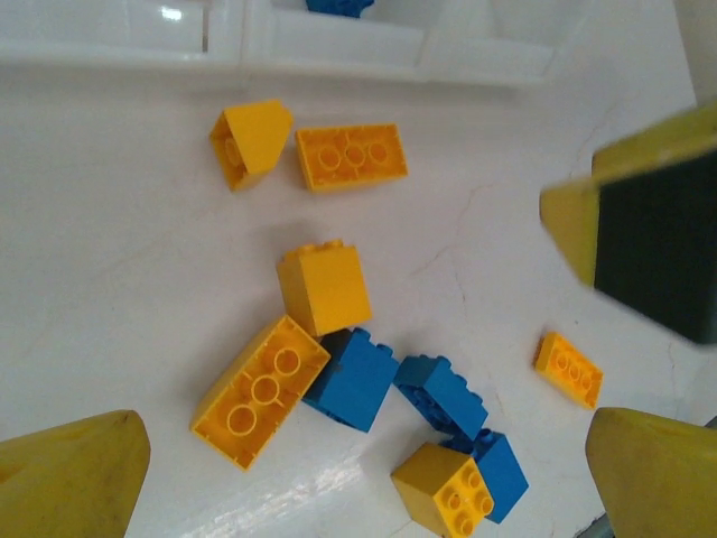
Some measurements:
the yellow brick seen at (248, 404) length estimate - 6 cm.
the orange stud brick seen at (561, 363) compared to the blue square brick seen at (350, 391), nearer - The blue square brick.
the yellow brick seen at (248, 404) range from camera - 20 cm.
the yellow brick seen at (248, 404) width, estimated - 3 cm.
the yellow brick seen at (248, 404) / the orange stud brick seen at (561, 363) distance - 24 cm.
